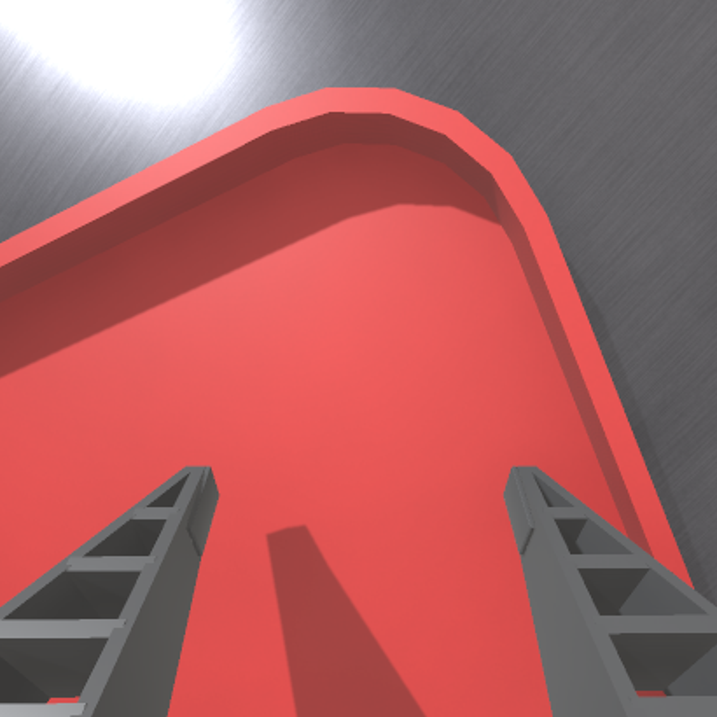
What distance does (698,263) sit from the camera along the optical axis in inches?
3.95

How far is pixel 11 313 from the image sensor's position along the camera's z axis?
4.92 inches

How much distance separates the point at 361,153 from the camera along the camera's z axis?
0.109 metres

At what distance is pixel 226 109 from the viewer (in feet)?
0.385

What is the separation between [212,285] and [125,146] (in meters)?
0.042

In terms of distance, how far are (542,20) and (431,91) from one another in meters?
0.027

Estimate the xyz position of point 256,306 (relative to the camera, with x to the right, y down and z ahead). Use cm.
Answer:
(-2.4, -1.2, 11.4)

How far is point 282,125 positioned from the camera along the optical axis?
3.82 inches

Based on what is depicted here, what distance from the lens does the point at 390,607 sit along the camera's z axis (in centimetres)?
11.0

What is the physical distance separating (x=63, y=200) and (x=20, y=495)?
77 millimetres

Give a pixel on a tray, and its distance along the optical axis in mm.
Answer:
[338, 452], 111 mm

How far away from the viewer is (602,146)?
103 millimetres

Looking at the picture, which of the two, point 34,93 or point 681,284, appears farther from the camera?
point 34,93

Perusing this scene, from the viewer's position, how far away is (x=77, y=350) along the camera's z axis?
0.122m

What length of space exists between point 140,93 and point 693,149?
0.126 m

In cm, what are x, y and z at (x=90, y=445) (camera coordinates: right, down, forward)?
(-6.8, 2.2, 12.2)
